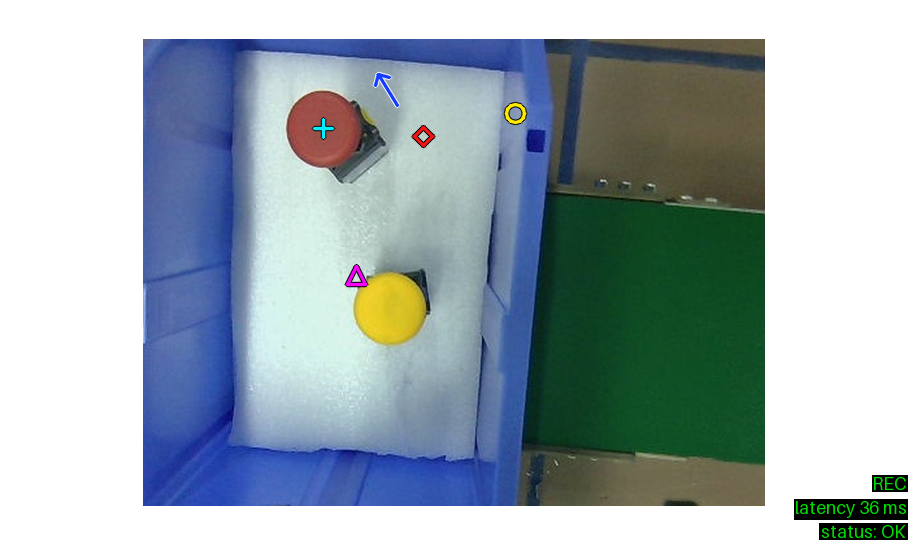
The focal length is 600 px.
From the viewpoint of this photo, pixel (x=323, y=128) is 30.8 centimeters away.
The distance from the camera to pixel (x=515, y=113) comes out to 32.0 centimeters.
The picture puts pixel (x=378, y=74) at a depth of 38.5 centimeters.
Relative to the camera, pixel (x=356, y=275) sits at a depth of 39.1 centimeters.
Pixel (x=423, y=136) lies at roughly 38.7 centimeters from the camera.
